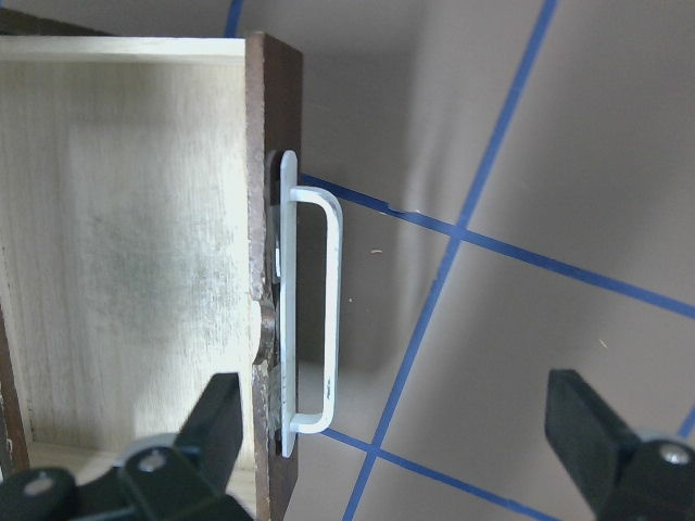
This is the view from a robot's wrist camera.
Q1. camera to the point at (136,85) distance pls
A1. Around 0.324 m.

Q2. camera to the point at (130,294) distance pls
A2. Around 0.367 m.

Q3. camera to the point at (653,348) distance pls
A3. Around 0.418 m.

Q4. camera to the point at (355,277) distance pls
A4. Around 0.459 m.

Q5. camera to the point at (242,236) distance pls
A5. Around 0.341 m.

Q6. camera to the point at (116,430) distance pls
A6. Around 0.405 m.

